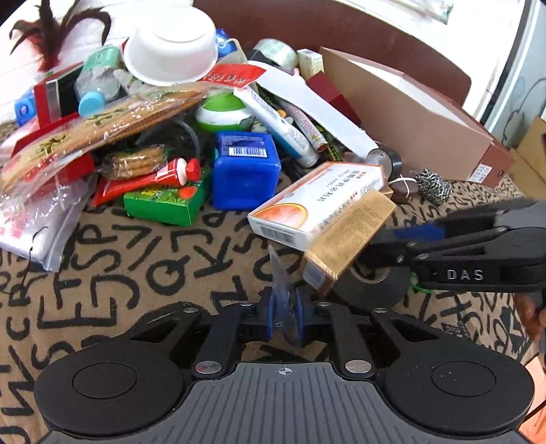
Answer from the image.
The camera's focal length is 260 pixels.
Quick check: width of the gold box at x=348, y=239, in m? 0.025 m
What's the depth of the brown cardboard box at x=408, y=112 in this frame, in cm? 28.8 cm
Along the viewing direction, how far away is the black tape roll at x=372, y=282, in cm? 18.9 cm
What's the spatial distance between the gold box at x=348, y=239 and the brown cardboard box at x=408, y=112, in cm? 24.7 cm
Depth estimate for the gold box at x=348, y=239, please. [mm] 158 mm
